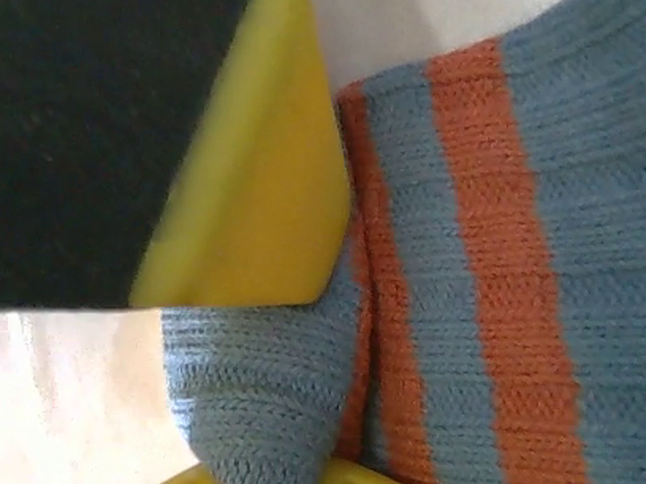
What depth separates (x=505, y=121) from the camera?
0.274 feet

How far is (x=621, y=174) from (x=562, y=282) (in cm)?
1.4

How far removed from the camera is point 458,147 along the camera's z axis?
3.42 inches

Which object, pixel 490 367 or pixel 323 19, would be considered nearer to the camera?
pixel 490 367

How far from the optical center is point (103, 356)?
5.34 inches

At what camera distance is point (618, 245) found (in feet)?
0.244

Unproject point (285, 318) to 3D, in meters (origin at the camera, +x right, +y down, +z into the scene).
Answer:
(-0.005, 0.010, 0.079)

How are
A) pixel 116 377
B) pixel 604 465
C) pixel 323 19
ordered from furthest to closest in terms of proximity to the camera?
pixel 116 377 > pixel 323 19 > pixel 604 465

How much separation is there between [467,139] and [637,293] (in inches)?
1.11

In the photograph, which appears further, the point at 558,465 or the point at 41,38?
the point at 558,465

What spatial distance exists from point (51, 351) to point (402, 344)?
10.0 cm

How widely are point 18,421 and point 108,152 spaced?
0.444ft

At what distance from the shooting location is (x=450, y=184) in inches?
3.42

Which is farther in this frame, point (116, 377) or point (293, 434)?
point (116, 377)

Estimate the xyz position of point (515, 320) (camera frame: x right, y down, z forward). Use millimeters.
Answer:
(24, 10, 80)

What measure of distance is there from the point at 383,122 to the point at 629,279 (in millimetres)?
39

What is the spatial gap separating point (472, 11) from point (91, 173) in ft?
0.227

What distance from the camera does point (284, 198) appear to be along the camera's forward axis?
64 mm

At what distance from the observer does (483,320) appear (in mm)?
82

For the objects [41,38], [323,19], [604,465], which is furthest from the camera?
[323,19]

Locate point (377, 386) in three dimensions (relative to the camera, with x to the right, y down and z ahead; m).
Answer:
(0.008, 0.020, 0.088)

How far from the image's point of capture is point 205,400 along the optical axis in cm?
7.6

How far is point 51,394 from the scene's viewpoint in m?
0.146
